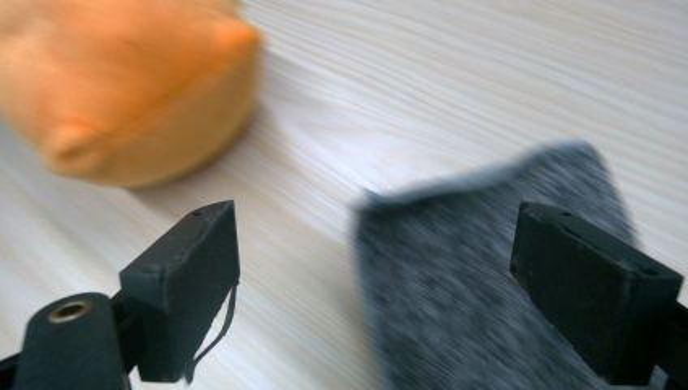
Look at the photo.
### What is the direct line distance between the point at (672, 288) and the grey knit cloth at (477, 275) (mm)? Number only.
98

### Kindly provide the distance between the point at (343, 46) and the point at (518, 268). In mm, please. Number only.
218

### Give me the depth of the grey knit cloth at (477, 275). In mm, please. Number only.
157

### For this image, determine the depth of the point at (343, 46). In mm, please. Number only.
263

### What's the depth to the point at (490, 338) (mm)? Number only.
145

